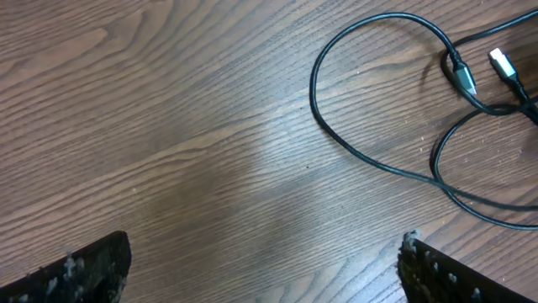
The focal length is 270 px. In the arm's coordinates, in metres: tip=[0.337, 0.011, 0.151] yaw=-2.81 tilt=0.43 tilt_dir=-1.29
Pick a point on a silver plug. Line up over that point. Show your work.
Silver plug: at (502, 62)
Spot straight below the gripper: (264, 184)
Offset right in the picture ≈ 0.219 m
Offset up in the picture ≈ 0.114 m
Picture right, in the arm's axes = (cos(yaw), sin(yaw)) = (cos(-2.81), sin(-2.81)) = (-0.946, -0.326)
Picture up, in the arm's axes = (-sin(yaw), cos(yaw)) = (0.326, -0.946)
Move = offset right × picture right + offset up × picture up = 0.219 × (-0.946, -0.326) + 0.114 × (0.326, -0.946) = (-0.170, -0.179) m
New position = tip + move = (0.337, 0.011) + (-0.170, -0.179) = (0.167, -0.168) m
Length of the move = √((-0.170)² + (-0.179)²) = 0.247 m
Lined up to begin with (within 0.02 m)? 0.247 ≥ 0.02, so no
